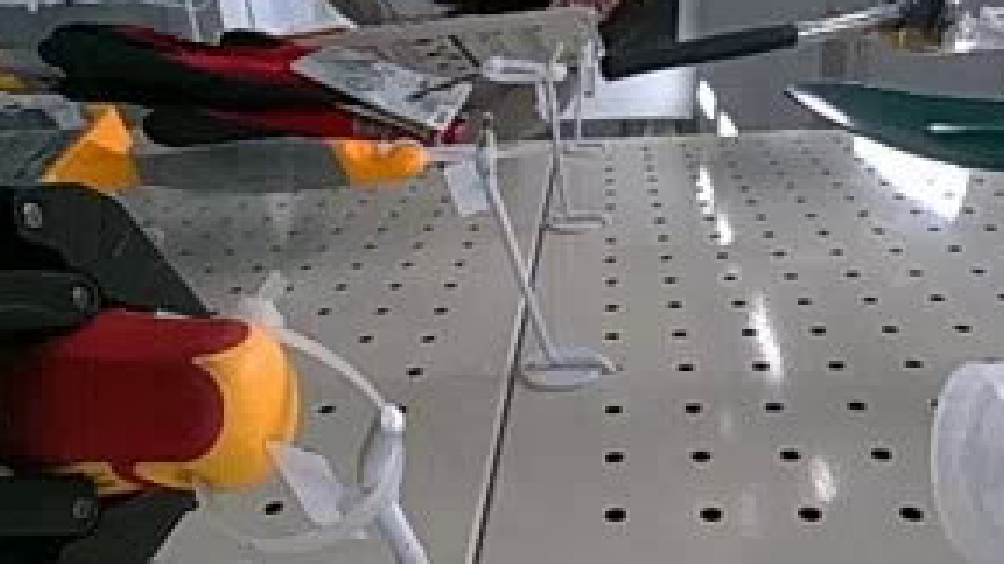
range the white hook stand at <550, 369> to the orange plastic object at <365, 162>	4.1 inches
